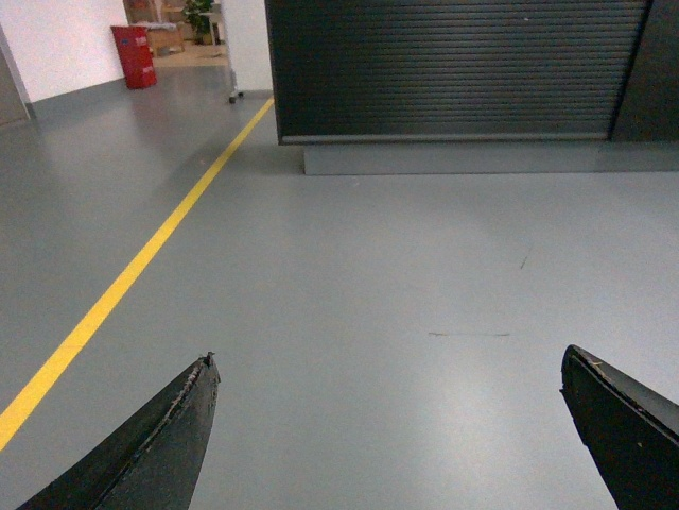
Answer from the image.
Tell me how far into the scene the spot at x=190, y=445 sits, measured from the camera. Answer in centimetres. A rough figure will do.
9 cm
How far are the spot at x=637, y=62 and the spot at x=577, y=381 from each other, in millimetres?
2027 mm
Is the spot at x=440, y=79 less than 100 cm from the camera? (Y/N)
N
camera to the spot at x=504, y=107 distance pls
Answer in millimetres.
1728 mm
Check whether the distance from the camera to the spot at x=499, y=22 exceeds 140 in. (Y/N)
N
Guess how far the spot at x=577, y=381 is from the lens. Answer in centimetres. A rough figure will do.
9 cm
